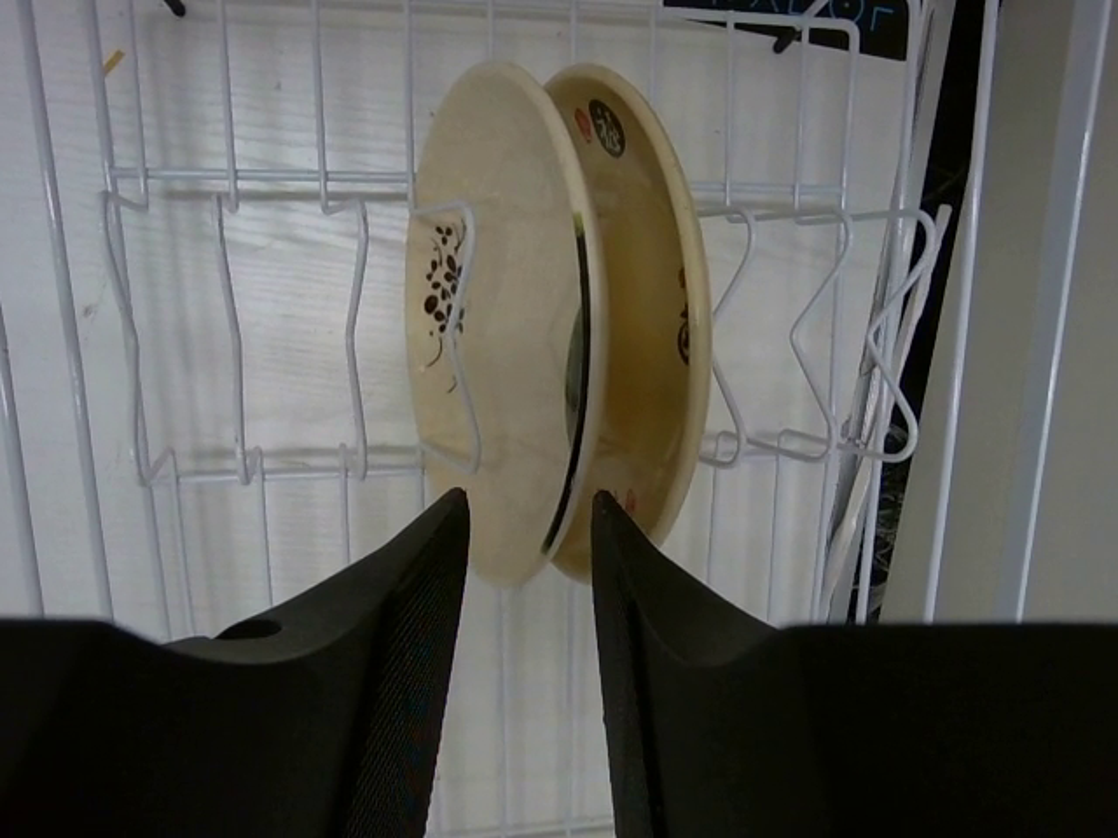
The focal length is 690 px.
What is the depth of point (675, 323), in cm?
16.4
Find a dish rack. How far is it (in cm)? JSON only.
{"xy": [172, 138], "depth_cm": 25.4}
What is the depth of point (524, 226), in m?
0.178
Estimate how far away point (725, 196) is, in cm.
28.5
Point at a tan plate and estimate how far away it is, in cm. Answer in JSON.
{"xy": [498, 152], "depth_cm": 18.3}
